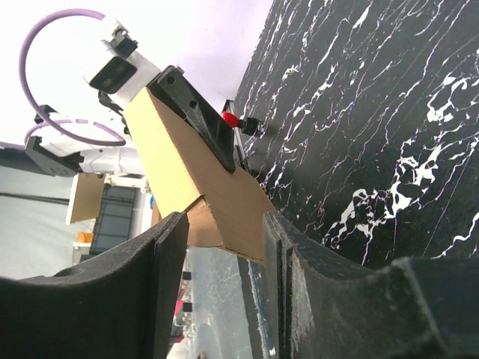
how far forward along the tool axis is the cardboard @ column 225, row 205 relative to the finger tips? 0.032 m
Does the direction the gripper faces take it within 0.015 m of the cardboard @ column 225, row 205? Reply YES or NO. NO
